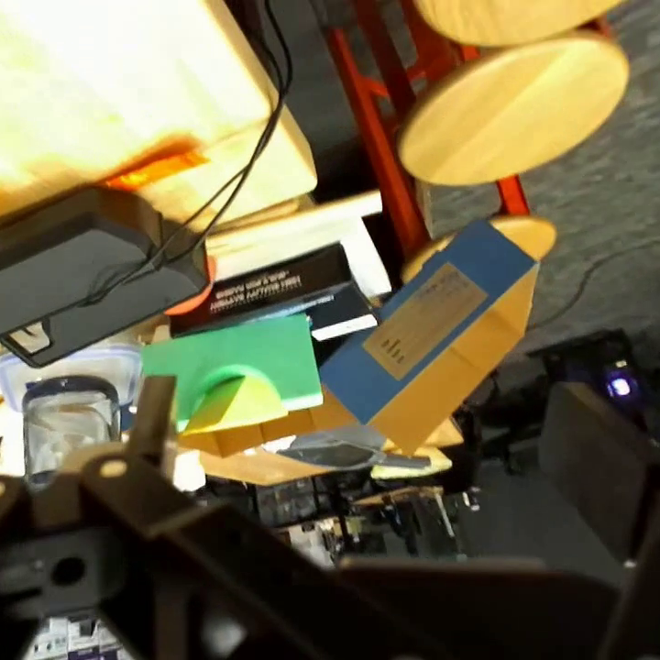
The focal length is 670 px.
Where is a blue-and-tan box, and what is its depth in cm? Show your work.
Location: (405, 369)
Edges: (358, 419), (521, 250)
Apparent size = sqrt((521 - 358)^2 + (419 - 250)^2) = 235 px
Actual size ≈ 23.4 cm
Distance from the camera = focal length * actual size / apparent size = 670 * 23.4 / 235 = 66.7 cm
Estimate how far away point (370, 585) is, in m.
0.086
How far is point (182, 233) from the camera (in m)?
0.510
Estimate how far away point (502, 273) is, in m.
0.661
